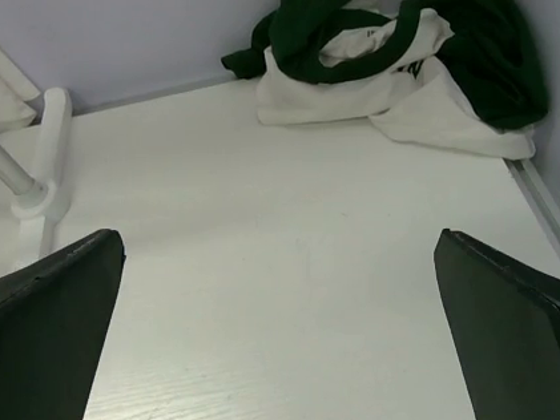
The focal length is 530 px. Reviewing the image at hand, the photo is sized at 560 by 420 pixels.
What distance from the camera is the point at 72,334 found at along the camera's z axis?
0.12 metres

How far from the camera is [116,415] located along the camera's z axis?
1.495 ft

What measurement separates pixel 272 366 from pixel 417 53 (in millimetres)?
376

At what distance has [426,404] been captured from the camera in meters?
0.43

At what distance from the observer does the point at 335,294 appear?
0.49 metres

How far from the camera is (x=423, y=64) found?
592 mm

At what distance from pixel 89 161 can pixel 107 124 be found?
0.206 ft

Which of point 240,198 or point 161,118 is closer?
point 240,198

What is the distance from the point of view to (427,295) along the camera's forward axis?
476 mm

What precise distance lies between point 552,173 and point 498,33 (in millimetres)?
159

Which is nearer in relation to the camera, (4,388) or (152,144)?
(4,388)

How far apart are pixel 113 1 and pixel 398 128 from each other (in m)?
0.37

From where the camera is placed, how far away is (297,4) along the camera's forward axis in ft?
1.90

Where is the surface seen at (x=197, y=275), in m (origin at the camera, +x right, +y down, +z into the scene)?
(-0.081, 0.064, 0.522)

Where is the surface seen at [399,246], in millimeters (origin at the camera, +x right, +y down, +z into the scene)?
(115, 35, 508)

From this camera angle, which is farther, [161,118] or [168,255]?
[161,118]

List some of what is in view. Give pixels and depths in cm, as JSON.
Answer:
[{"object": "t-shirt", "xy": [387, 64], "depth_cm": 58.9}]

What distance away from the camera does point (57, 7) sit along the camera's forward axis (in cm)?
59.8
